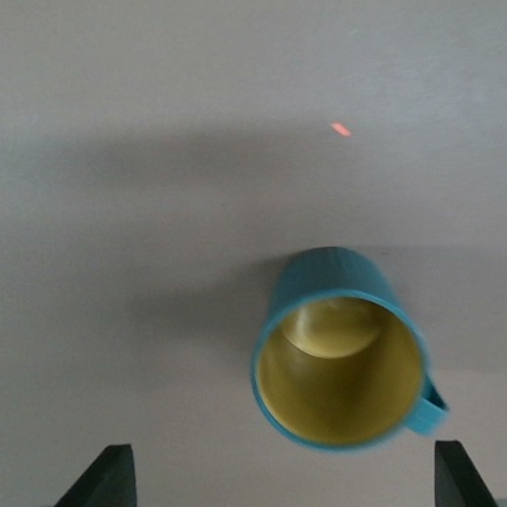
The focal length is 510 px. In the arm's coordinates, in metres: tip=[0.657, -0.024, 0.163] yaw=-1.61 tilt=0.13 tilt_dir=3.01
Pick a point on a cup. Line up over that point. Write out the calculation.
Cup: pixel (339, 363)
Spot straight below the gripper: (301, 296)
Error right in the picture ≈ 0.024 m
Error up in the picture ≈ -0.044 m
Picture right, in the arm's axes = (cos(yaw), sin(yaw)) = (cos(-1.61), sin(-1.61)) = (-0.039, -0.999)
Picture up, in the arm's axes = (-sin(yaw), cos(yaw)) = (0.999, -0.039)
Move = error right × picture right + error up × picture up = 0.024 × (-0.039, -0.999) + (-0.044) × (0.999, -0.039) = (-0.045, -0.022) m
Goal = tip + move = (0.657, -0.024) + (-0.045, -0.022) = (0.612, -0.046) m
Distance to move = √((-0.045)² + (-0.022)²) = 0.050 m
Lined up before moving (within 0.02 m)? 0.050 ≥ 0.02, so no
